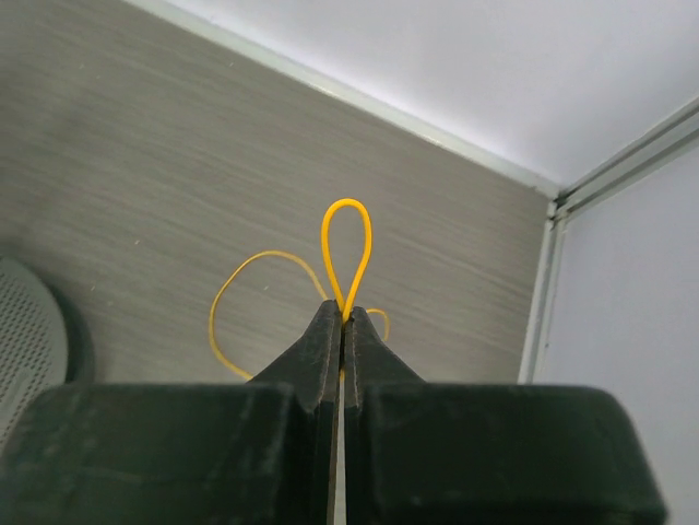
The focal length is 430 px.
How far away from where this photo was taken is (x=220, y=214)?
44.8 centimetres

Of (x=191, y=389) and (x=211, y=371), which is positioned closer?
(x=191, y=389)

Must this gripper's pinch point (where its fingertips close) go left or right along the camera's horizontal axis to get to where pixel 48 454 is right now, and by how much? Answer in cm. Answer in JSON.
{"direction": "left", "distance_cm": 2.0}

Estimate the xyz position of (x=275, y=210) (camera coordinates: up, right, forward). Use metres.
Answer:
(0.056, -0.082, 0.464)

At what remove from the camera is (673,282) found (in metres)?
0.390

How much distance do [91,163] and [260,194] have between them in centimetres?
17.2

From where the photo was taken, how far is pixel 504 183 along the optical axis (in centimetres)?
55.5

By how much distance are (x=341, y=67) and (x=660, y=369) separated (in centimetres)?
47.0

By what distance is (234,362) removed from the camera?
15.90 inches

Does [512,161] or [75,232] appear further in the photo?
[512,161]

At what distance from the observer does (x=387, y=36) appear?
476 mm

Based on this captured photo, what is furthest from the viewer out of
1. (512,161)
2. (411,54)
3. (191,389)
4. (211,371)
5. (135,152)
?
(512,161)

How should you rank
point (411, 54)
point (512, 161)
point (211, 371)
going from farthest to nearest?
point (512, 161) → point (411, 54) → point (211, 371)

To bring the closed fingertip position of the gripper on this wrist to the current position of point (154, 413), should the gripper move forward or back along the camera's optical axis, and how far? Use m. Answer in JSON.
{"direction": "back", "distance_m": 0.116}

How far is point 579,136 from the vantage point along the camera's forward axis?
510 mm

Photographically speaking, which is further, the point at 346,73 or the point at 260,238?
the point at 346,73

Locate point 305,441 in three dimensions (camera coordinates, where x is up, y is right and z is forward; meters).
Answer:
(-0.020, -0.005, 0.048)

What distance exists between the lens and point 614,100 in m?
0.454

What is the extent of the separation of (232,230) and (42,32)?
12.17 inches

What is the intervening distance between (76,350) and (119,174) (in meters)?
0.179

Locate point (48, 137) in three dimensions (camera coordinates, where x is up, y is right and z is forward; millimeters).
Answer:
(127, -308, 430)

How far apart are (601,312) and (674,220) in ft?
0.377

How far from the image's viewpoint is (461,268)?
496mm

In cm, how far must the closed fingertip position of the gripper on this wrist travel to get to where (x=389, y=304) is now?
31.5

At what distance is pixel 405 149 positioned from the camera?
21.02 inches

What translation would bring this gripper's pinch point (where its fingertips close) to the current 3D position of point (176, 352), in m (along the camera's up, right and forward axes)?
(-0.066, -0.159, 0.245)

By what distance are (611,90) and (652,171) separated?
0.348ft
